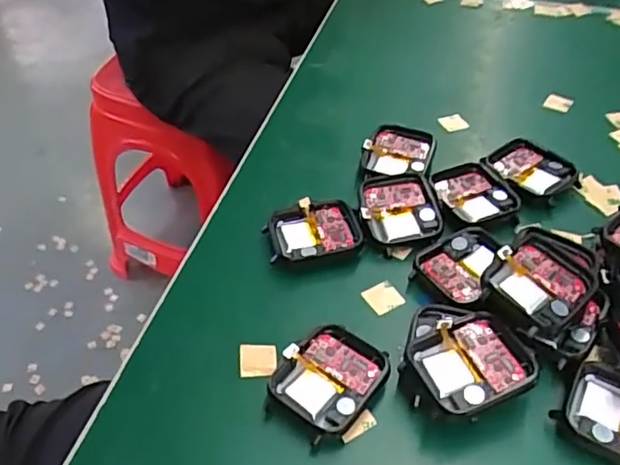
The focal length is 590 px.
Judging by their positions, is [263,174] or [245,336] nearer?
[245,336]

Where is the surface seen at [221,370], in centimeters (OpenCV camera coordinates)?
(-3.8, 5.9, 25.2)

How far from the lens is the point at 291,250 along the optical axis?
289mm

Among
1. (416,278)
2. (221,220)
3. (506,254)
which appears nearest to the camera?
(506,254)

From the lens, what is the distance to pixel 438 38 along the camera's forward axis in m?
0.470

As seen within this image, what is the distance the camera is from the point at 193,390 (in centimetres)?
24.6

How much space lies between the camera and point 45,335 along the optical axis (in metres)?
1.142

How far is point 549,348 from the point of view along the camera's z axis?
0.801 feet

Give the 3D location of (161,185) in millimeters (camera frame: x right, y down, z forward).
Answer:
(-341, -109, 1365)

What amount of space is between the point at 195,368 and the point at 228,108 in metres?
0.532

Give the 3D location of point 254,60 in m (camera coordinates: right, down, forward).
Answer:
(-0.074, -0.231, 0.796)

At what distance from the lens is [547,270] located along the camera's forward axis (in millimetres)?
252

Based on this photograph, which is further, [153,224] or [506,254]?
[153,224]

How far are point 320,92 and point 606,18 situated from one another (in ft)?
0.820

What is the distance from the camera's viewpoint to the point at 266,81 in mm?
746

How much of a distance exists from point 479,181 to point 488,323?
4.09 inches

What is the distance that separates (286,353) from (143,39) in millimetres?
656

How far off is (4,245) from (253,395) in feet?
4.175

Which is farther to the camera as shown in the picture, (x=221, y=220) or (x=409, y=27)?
(x=409, y=27)

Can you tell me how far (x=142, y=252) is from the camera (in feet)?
3.655

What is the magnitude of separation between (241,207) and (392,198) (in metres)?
0.080

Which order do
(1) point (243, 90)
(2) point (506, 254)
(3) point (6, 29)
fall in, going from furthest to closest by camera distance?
1. (3) point (6, 29)
2. (1) point (243, 90)
3. (2) point (506, 254)

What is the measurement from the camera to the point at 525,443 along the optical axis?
225 mm
